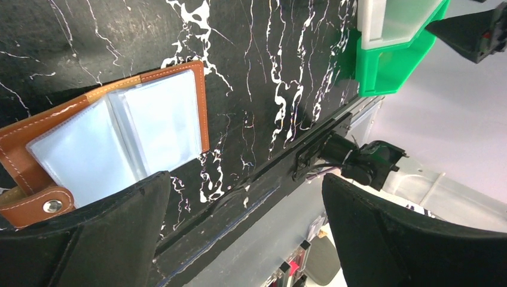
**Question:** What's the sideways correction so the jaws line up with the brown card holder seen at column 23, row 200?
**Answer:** Roughly 130 mm to the left for the brown card holder seen at column 23, row 200.

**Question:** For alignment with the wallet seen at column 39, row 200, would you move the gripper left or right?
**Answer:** It's left for the wallet seen at column 39, row 200.

